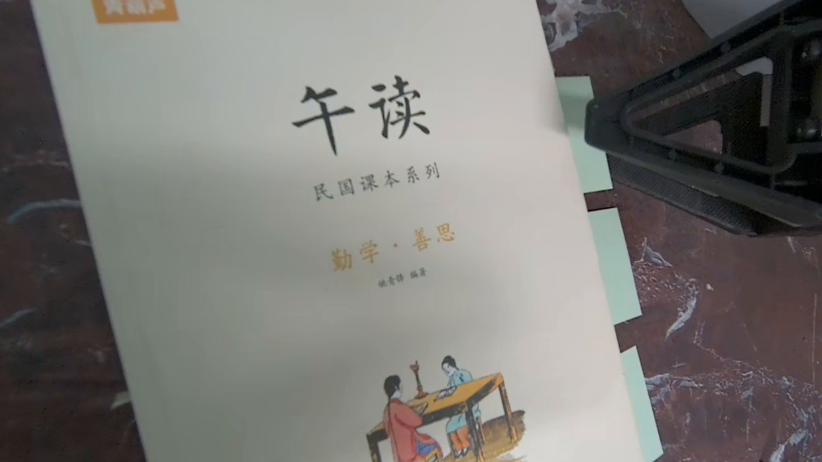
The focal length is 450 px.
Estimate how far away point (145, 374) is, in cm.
12.3
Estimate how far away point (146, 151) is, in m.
0.130
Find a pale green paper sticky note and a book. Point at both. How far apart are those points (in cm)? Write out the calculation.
Pale green paper sticky note: pixel (575, 87), depth ≈ 22.1 cm
Book: pixel (310, 103), depth ≈ 15.6 cm
Offset in the image plane ≈ 11.1 cm
Depth offset = 22.1 - 15.6 = 6.5 cm
Straight-line distance = √(offset in the image plane² + depth offset²) = √(11.1² + 6.5²) = 12.9 cm
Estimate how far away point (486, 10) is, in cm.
19.9
